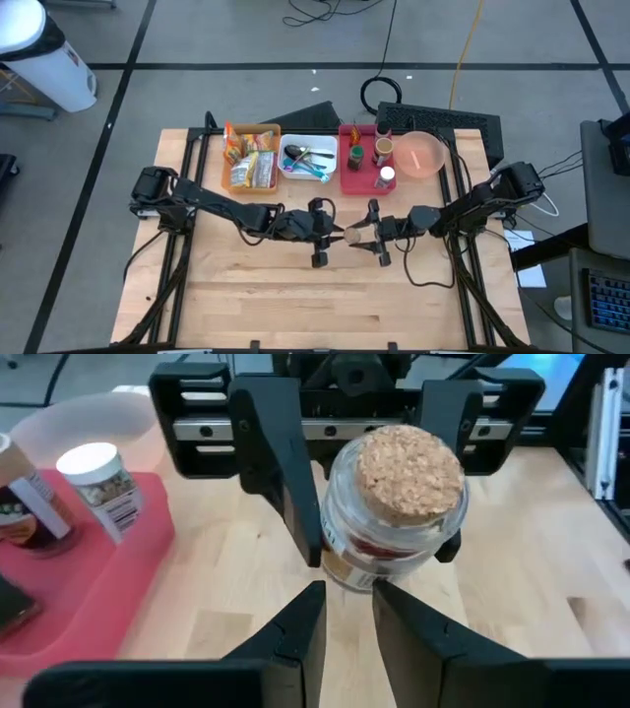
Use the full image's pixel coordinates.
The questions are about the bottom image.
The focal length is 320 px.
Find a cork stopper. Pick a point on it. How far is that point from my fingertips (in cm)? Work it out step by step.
Where the fingertips would meet: pixel (347, 590), depth ≈ 11.0 cm
Cork stopper: pixel (411, 462), depth ≈ 8.3 cm
Forward = object depth - fingertip depth = 8.3 - 11.0 = -2.7 cm
Right of the fingertips ≈ 1.4 cm
Down from the fingertips ≈ -3.8 cm
Total distance = sqrt(forward^2 + right^2 + down^2) = sqrt((-2.7)^2 + 1.4^2 + (-3.8)^2) = 4.9 cm
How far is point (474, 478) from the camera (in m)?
0.40
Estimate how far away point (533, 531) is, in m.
0.34
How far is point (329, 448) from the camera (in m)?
0.17
